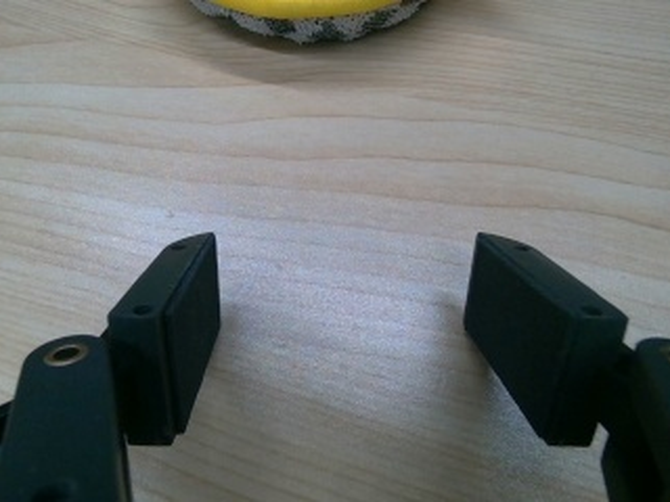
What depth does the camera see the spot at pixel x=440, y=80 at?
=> 152 millimetres, roughly.
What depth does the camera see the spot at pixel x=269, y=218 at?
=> 124 millimetres, roughly.
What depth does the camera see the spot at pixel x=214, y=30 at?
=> 159 millimetres, roughly.
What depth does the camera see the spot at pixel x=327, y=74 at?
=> 151 millimetres, roughly.
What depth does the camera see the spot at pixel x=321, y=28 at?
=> 146 millimetres, roughly.
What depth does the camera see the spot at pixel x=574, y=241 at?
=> 125 millimetres, roughly.
